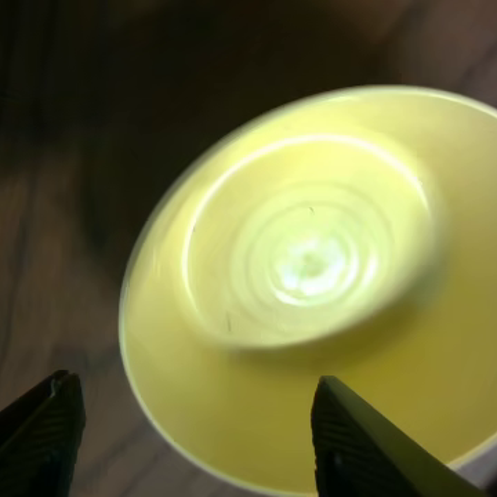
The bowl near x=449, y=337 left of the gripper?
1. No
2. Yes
1
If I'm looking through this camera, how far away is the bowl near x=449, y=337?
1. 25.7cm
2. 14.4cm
2
